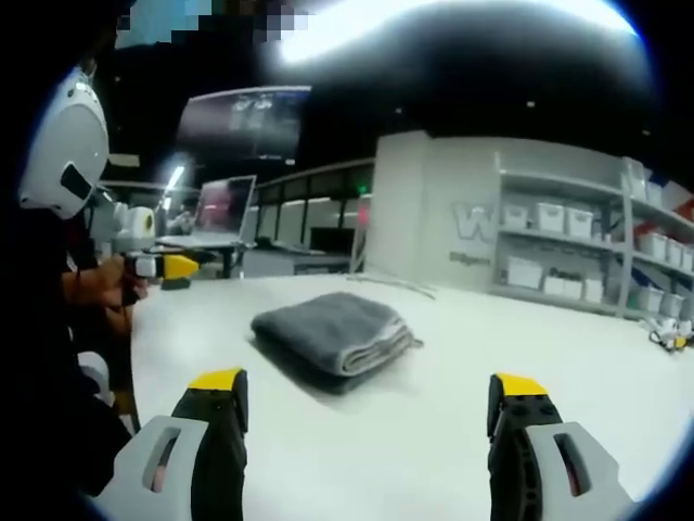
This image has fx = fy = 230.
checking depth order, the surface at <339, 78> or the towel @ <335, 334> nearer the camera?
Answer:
the towel @ <335, 334>
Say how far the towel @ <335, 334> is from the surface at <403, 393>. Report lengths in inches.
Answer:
4.2 inches
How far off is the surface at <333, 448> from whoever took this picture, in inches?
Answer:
5.5 inches
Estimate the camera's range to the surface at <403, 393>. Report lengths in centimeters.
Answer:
23.2 centimeters
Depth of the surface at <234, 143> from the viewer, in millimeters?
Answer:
681 millimeters
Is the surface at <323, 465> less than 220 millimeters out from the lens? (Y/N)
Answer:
Y
